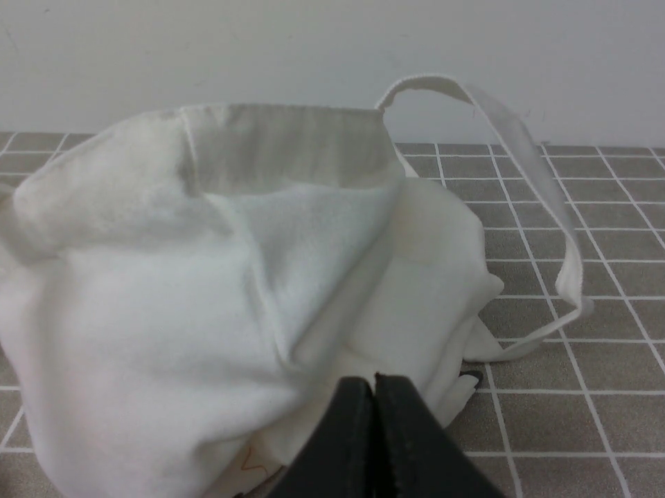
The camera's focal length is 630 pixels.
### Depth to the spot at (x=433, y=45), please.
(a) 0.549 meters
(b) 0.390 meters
(a)

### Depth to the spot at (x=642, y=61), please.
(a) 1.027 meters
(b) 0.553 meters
(b)

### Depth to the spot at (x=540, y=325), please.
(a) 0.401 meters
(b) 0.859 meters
(a)

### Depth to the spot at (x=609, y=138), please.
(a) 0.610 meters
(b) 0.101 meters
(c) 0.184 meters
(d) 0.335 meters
(a)

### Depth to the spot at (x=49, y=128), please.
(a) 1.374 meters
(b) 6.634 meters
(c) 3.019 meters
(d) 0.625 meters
(d)

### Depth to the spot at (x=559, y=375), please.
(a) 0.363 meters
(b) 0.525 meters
(a)

